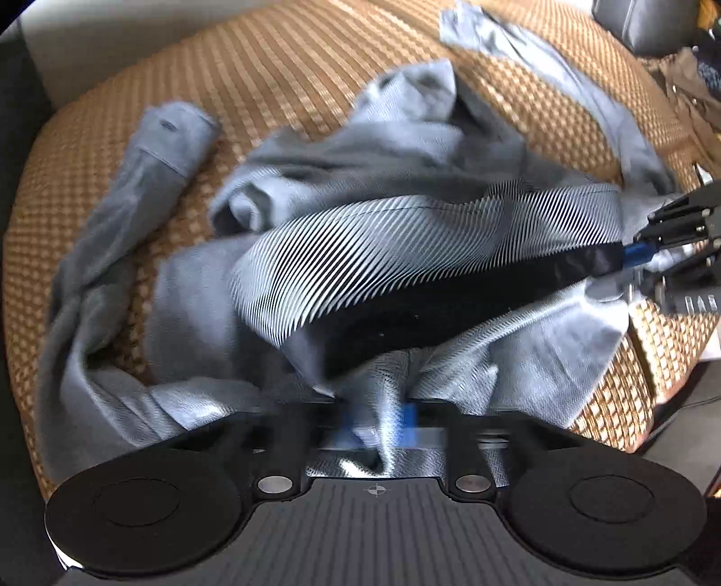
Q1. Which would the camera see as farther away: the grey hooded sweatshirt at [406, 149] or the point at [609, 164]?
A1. The point at [609, 164]

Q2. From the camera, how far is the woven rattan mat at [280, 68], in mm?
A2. 237 mm

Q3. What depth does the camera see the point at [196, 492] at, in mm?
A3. 52 mm

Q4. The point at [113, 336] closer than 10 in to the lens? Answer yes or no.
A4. Yes

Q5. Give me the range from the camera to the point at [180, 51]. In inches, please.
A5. 9.5 in

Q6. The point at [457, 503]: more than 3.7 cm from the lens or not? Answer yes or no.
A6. Yes

